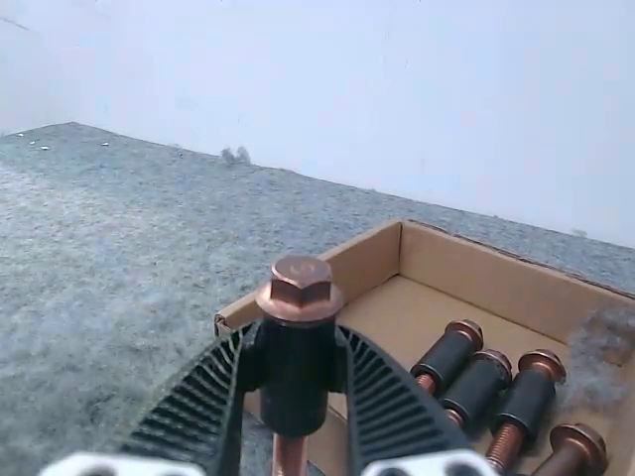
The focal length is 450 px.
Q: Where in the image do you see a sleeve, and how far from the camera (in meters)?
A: (x=295, y=382), 0.111m
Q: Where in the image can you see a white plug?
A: Can't see any white plug
